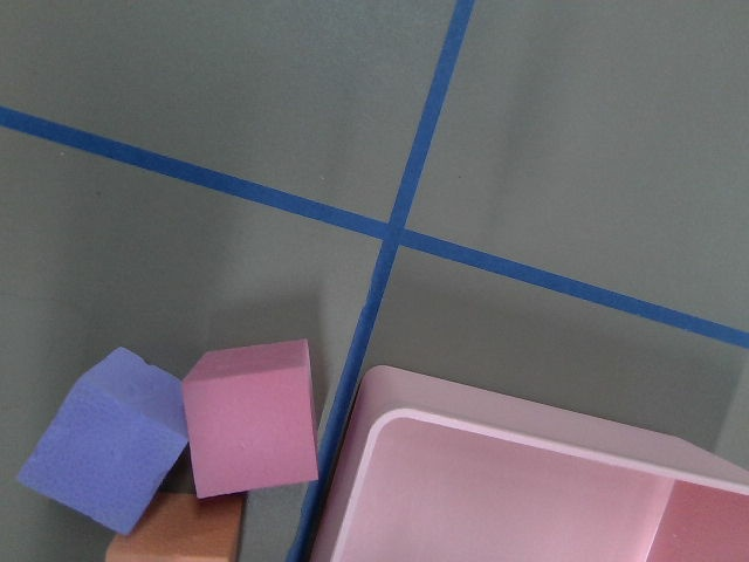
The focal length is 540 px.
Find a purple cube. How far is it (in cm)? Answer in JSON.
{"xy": [115, 438], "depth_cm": 25.9}
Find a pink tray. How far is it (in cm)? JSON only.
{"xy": [453, 471], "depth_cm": 34.0}
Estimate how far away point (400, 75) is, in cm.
30.9
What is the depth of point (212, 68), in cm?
29.7
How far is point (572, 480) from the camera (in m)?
0.350
